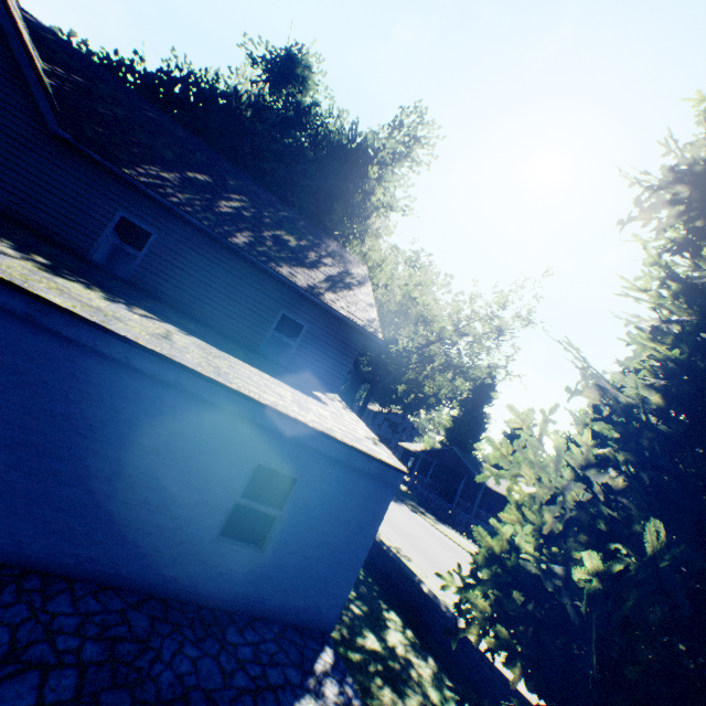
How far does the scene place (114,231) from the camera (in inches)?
634

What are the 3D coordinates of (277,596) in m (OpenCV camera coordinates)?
(-1.40, 4.49, 6.52)

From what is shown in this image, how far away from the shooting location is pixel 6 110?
27.6 ft

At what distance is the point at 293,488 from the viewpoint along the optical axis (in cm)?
657

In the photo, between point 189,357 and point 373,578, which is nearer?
point 189,357

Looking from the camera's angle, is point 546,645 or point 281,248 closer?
point 546,645

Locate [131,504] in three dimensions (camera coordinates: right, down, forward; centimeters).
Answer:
(-343, 235, 547)

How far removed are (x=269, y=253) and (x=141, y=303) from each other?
4.71 m

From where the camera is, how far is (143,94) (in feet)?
69.9

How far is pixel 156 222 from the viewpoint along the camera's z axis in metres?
9.80

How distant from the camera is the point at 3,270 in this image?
4859 millimetres

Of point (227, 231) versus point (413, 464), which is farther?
point (413, 464)

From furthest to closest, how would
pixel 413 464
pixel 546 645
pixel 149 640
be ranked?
pixel 413 464
pixel 149 640
pixel 546 645

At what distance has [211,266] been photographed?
34.3ft

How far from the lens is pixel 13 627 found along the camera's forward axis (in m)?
4.10

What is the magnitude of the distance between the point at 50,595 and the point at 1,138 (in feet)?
33.0

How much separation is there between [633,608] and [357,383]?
53.5 meters

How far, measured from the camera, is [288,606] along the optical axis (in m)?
6.62

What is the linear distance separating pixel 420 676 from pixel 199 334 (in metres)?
8.64

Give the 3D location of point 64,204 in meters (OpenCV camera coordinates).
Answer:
(-7.30, -3.76, 8.94)

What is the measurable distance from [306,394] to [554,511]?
19.0 ft

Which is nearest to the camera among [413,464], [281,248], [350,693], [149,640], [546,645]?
[546,645]

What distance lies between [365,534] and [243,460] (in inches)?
121
